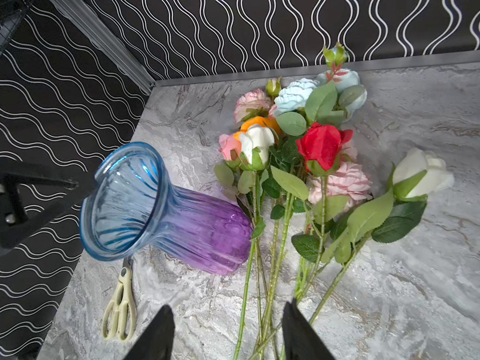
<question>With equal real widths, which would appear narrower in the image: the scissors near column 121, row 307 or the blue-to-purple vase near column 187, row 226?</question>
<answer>the scissors</answer>
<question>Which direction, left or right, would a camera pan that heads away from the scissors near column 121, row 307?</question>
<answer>right</answer>
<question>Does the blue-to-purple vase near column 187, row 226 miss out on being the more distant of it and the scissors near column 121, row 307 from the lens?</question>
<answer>yes</answer>
